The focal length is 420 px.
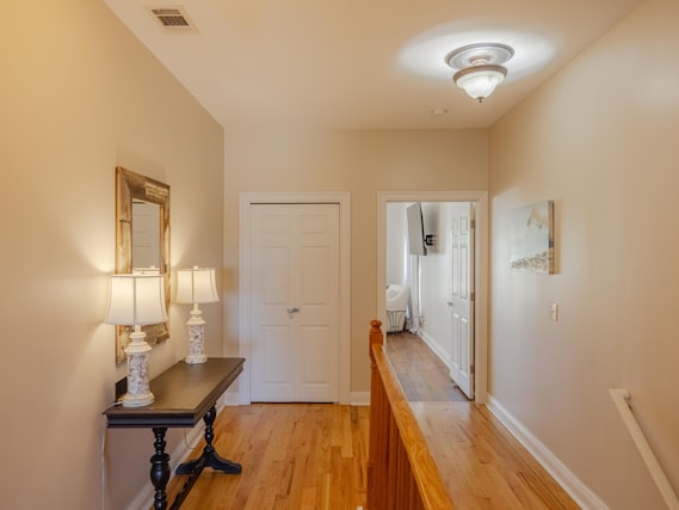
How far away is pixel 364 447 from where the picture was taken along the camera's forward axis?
3.35m

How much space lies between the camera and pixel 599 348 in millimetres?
2410

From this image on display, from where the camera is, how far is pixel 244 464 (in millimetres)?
3097

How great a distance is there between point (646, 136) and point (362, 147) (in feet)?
8.54

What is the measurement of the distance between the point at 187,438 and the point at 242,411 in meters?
0.90

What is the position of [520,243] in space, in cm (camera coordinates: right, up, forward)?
(149, 10, 343)

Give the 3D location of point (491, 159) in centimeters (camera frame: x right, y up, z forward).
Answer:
(151, 95, 418)

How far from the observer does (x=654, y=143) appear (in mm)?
1992

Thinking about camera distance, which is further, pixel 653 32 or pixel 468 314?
pixel 468 314

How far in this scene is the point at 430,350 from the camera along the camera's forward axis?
6677 mm

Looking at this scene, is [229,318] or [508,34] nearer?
[508,34]

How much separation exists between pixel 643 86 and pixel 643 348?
4.24ft

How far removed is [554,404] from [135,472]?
2717mm

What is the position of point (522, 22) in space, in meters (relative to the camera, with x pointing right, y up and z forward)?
(0.99, 1.26, 2.27)

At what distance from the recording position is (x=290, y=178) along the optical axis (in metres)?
4.28

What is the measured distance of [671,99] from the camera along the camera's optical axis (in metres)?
1.89

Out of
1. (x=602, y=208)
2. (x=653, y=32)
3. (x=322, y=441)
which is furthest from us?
(x=322, y=441)

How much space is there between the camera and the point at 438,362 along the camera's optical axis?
5.94 m

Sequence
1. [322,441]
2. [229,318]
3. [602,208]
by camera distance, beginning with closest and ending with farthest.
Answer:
[602,208] < [322,441] < [229,318]

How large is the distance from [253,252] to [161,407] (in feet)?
7.75

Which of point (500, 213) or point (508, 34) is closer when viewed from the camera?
point (508, 34)

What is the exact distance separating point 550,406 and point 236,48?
10.4 ft

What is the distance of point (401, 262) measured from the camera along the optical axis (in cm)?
893
